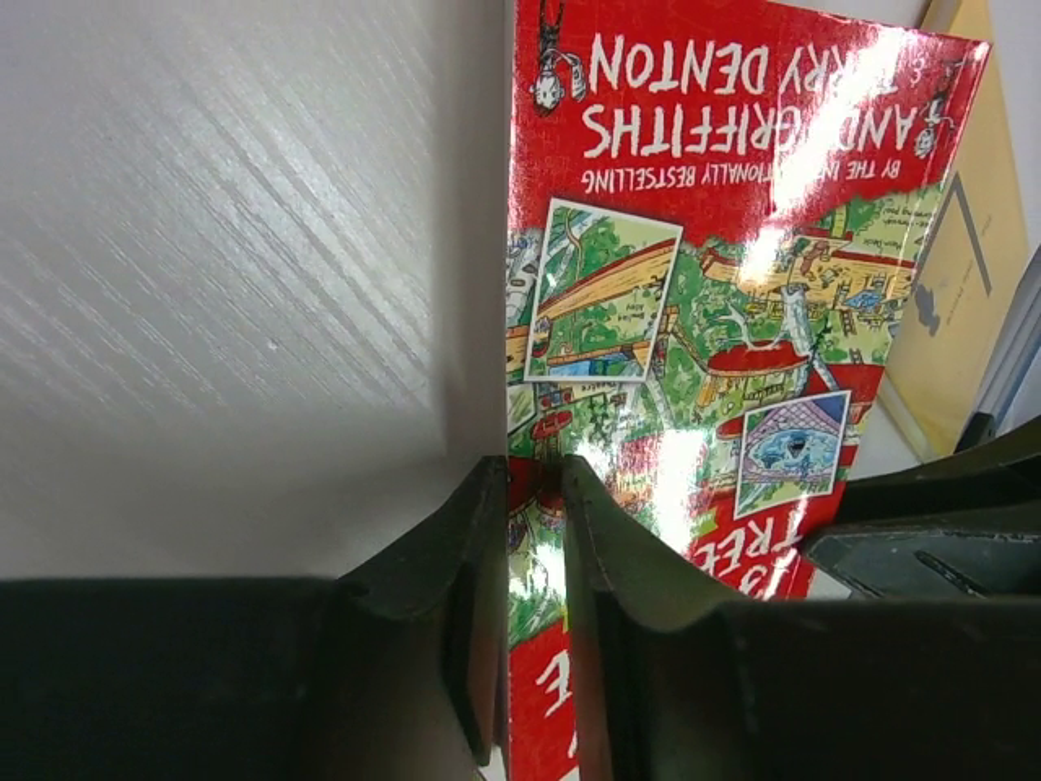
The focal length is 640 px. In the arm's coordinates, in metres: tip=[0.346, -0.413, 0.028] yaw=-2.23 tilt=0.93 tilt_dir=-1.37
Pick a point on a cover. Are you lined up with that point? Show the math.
Cover: at (727, 163)
Spot straight below the gripper: (532, 473)
Error right in the picture ~ 0.034 m
Error up in the picture ~ 0.069 m
Picture right, in the arm's axes = (cos(yaw), sin(yaw)) = (cos(-2.23), sin(-2.23)) = (-0.612, -0.790)
Picture up, in the arm's axes = (-sin(yaw), cos(yaw)) = (0.790, -0.612)
Move = error right * picture right + error up * picture up = 0.034 * (-0.612, -0.790) + 0.069 * (0.790, -0.612) = (0.034, -0.069) m
Target = tip + move = (0.346, -0.413) + (0.034, -0.069) = (0.380, -0.482) m
Distance to move = sqrt(0.034**2 + (-0.069)**2) = 0.077 m
Lined up (within 0.02 m)? 0.077 >= 0.02, so no
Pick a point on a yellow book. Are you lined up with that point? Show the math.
Yellow book: at (973, 253)
Spot straight below the gripper: (532, 473)
Error right in the picture ~ 0.291 m
Error up in the picture ~ 0.049 m
Picture right, in the arm's axes = (cos(yaw), sin(yaw)) = (cos(-2.23), sin(-2.23)) = (-0.612, -0.790)
Picture up, in the arm's axes = (-sin(yaw), cos(yaw)) = (0.790, -0.612)
Move = error right * picture right + error up * picture up = 0.291 * (-0.612, -0.790) + 0.049 * (0.790, -0.612) = (-0.139, -0.260) m
Target = tip + move = (0.346, -0.413) + (-0.139, -0.260) = (0.207, -0.673) m
Distance to move = sqrt((-0.139)**2 + (-0.260)**2) = 0.295 m
Lined up (within 0.02 m)? 0.295 >= 0.02, so no
